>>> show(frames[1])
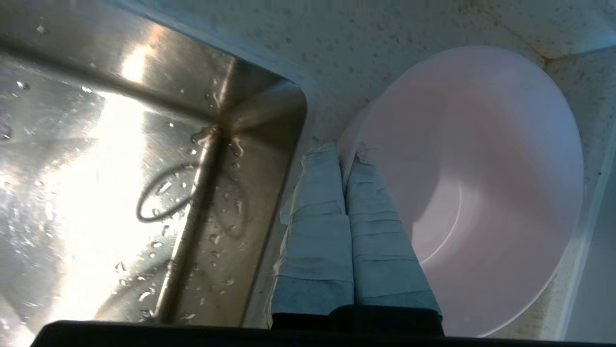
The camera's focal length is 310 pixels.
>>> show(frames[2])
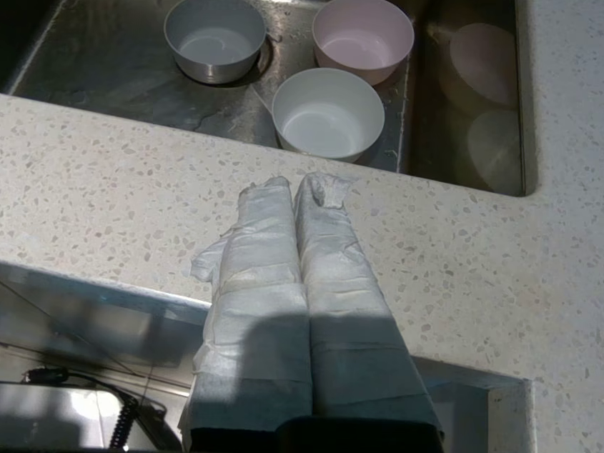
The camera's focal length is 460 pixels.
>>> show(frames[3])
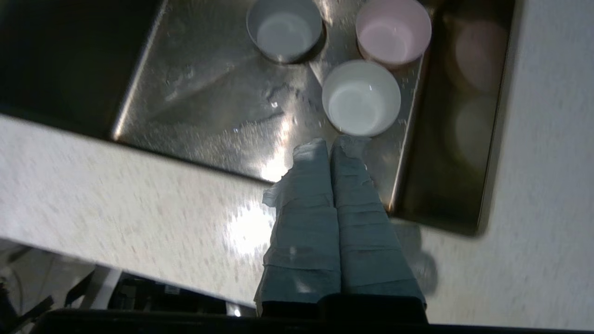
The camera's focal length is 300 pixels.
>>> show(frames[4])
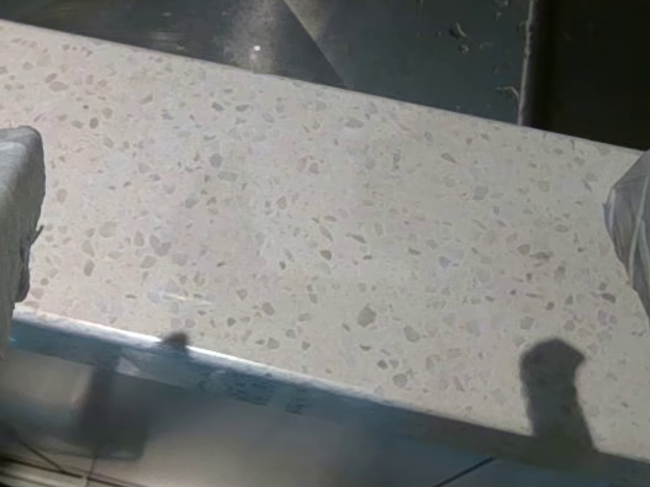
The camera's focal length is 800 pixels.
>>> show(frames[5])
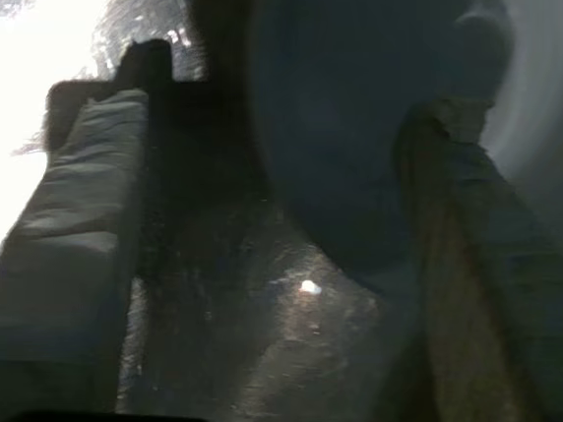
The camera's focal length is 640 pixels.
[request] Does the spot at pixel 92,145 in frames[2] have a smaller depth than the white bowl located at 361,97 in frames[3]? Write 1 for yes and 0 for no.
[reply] 1
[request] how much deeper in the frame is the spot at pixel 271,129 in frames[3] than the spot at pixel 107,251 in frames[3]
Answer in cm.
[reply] 25
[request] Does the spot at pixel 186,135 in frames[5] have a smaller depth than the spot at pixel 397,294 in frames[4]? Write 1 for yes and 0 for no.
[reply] 1
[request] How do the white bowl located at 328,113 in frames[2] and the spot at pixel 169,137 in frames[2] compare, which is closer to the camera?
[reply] spot at pixel 169,137 in frames[2]
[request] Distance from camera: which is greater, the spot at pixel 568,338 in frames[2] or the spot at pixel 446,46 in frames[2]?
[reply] spot at pixel 446,46 in frames[2]
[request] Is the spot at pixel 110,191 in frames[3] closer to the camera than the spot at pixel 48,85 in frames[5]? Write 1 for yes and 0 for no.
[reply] 0
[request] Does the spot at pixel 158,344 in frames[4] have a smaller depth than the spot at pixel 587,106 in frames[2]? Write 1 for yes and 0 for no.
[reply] 1
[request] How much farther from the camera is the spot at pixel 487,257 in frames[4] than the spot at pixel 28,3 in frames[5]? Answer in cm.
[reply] 8
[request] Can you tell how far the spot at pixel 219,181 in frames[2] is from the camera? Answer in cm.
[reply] 25
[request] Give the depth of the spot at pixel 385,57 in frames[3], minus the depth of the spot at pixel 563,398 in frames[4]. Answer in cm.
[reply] 29
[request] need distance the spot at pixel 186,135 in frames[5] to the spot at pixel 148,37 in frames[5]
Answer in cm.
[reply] 3
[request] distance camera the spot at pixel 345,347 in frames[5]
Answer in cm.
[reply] 22
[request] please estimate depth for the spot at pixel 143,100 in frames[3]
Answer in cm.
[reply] 52
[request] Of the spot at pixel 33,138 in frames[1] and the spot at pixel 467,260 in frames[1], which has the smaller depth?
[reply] spot at pixel 467,260 in frames[1]
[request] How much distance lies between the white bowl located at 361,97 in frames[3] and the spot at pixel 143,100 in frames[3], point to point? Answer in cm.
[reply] 38
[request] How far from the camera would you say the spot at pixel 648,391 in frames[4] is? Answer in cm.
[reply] 23
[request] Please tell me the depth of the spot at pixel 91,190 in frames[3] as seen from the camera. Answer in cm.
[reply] 26
